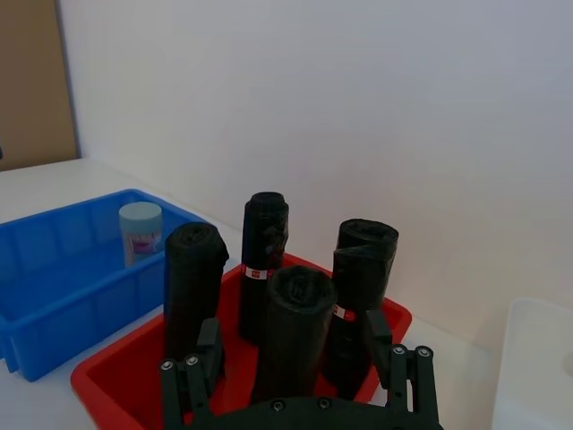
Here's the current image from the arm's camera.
<question>What is the depth separation between the spot at pixel (246, 354) and the blue box at (53, 268), the farther of the two in metres? Roughly is fine. Just the number.</question>
<answer>0.08</answer>
<question>What is the depth separation between the spot at pixel (33, 280) and the spot at pixel (173, 155), the farther of the two in metres? Roughly is fine. Just the number.</question>
<answer>0.21</answer>
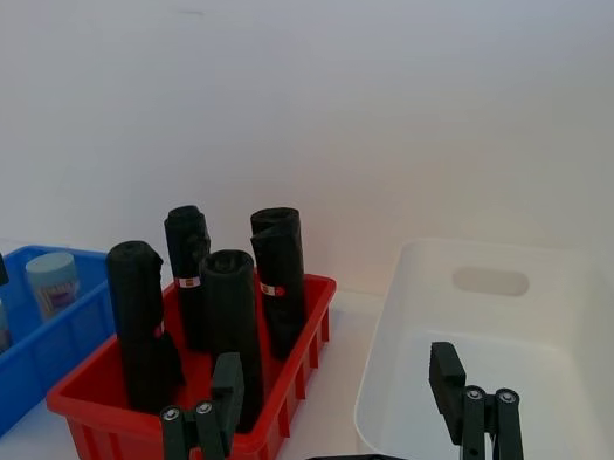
<question>What is the depth separation between the blue box at (25, 372) and the spot at pixel (154, 235), the farther of the two in metres? Roughly is fine. Just the number.</question>
<answer>0.27</answer>
